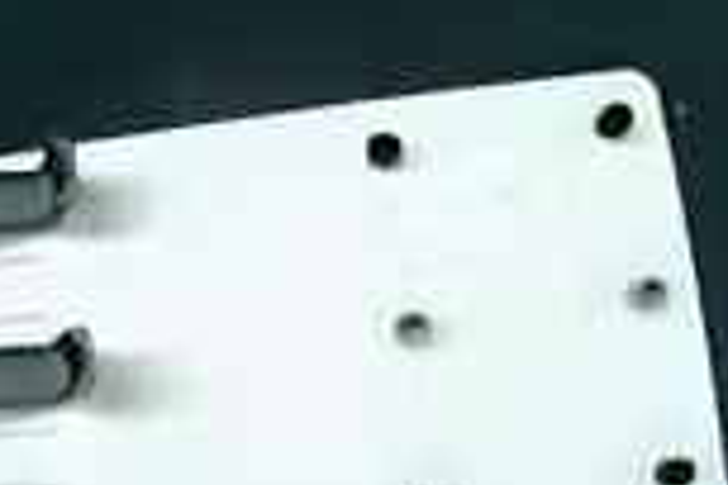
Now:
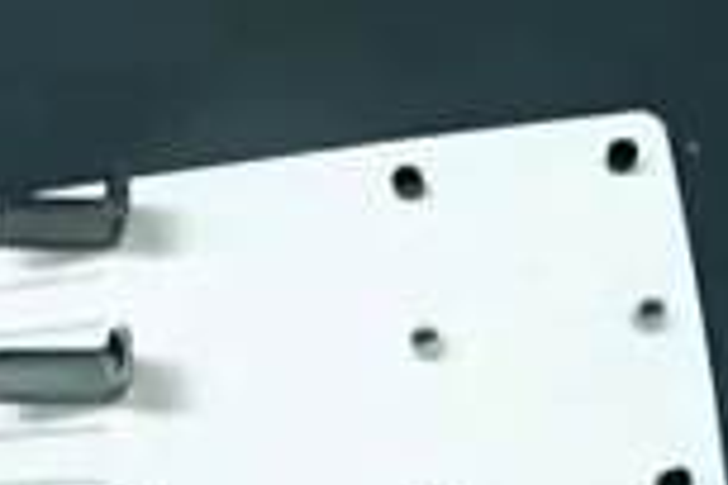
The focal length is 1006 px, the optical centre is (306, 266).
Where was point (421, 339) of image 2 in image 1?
[407, 326]
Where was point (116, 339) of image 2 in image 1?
[71, 339]
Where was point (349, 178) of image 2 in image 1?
[318, 146]
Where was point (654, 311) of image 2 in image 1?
[652, 290]
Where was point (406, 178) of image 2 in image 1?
[382, 146]
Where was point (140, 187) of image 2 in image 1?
[81, 157]
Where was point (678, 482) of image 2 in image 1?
[678, 472]
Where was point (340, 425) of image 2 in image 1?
[321, 422]
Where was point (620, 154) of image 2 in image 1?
[613, 119]
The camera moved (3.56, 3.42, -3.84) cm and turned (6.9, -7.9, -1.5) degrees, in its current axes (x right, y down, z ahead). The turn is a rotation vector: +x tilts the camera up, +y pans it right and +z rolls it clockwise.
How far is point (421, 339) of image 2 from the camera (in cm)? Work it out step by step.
Same point in image 1: (407, 326)
Lens distortion: small
Without the rotation = (407, 326) rotated by (-6.9, 7.9, 1.5) degrees = (549, 457)
Parallax in x = 549 − 421 = 128 px
Pixels from centre = 549 − 306 = 243 px
Depth = (focal length × move right − pixels from centre × move ahead) / parallax = (1006 × 3.56 − 243 × (-3.84)) / 128 = (3581.36 − (-933.12)) / 128 = 4514.48 / 128 = 35.3 cm
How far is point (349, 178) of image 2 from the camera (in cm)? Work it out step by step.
Same point in image 1: (318, 146)
Lens distortion: small
Without the rotation = (318, 146) rotated by (-6.9, 7.9, 1.5) degrees = (459, 269)
Parallax in x = 459 − 349 = 110 px
Pixels from centre = 459 − 306 = 153 px
Depth = (focal length × move right − pixels from centre × move ahead) / parallax = (1006 × 3.56 − 153 × (-3.84)) / 110 = (3581.36 − (-587.52)) / 110 = 4168.88 / 110 = 37.9 cm
